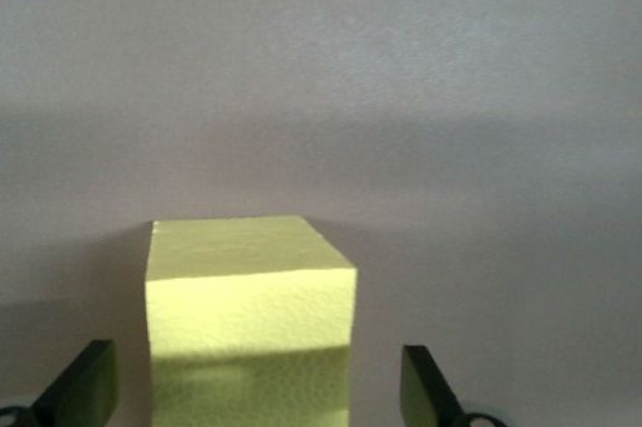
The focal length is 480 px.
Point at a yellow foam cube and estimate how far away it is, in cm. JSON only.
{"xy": [249, 345], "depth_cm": 13.3}
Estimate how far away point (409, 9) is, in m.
0.194
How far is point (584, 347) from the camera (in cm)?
25.0
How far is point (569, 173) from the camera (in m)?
0.227
